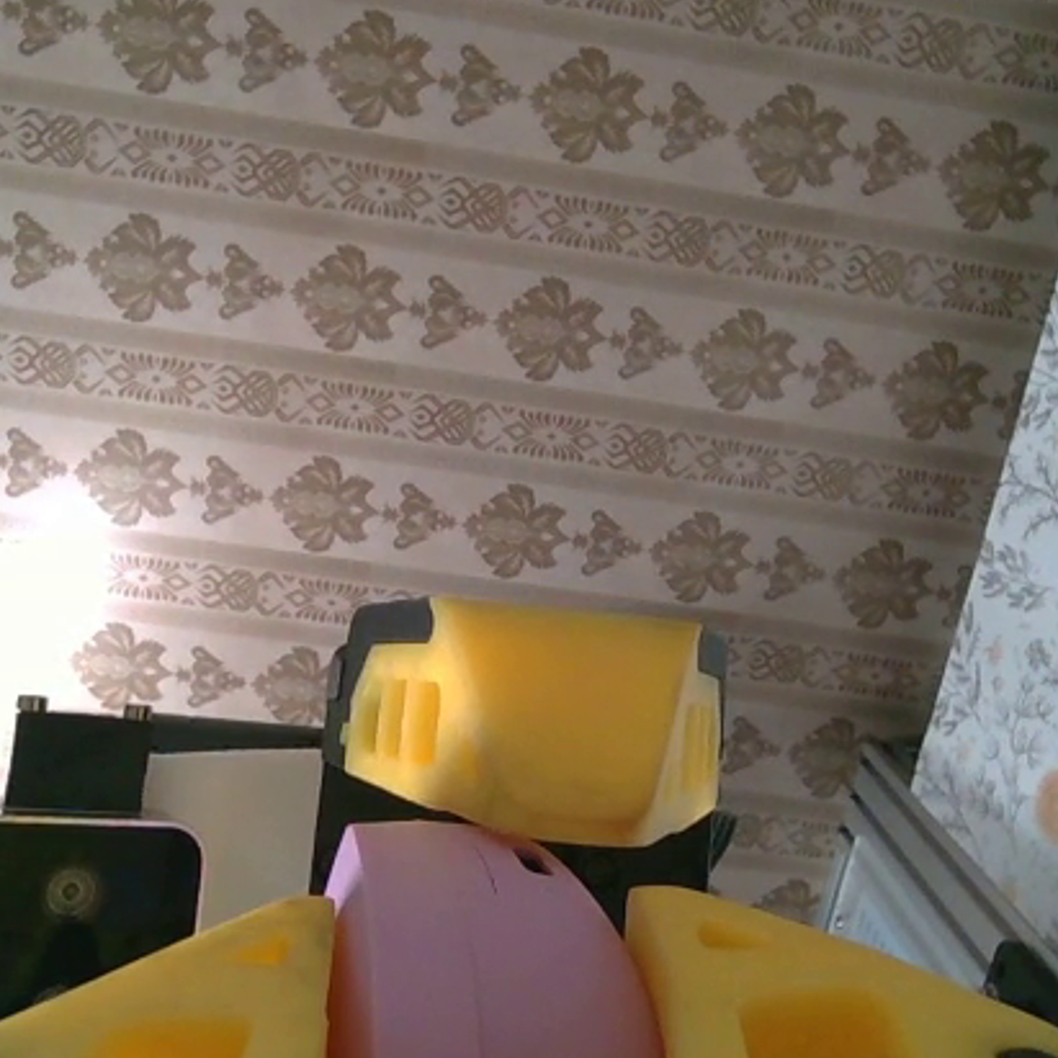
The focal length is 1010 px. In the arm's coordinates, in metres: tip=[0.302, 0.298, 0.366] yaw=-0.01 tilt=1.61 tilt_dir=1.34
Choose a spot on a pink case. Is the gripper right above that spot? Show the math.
Pink case: at (495, 1023)
Going straight down, the gripper lands: right of the picture
Error right in the picture ~ 0.009 m, ignoring height (the point only appears left of the landing spot because of the viewpoint)
Error up in the picture ~ -0.024 m
Picture right, in the arm's axes = (cos(yaw), sin(yaw)) = (cos(-0.01), sin(-0.01)) = (1.000, -0.010)
Picture up, in the arm's axes = (-sin(yaw), cos(yaw)) = (0.010, 1.000)
Move = error right * picture right + error up * picture up = 0.009 * (1.000, -0.010) + (-0.024) * (0.010, 1.000) = (0.009, -0.024) m
Goal = tip + move = (0.302, 0.298) + (0.009, -0.024) = (0.311, 0.274) m
Length of the move = sqrt(0.009**2 + (-0.024)**2) = 0.026 m
Lined up (within 0.02 m)? 0.026 >= 0.02, so no
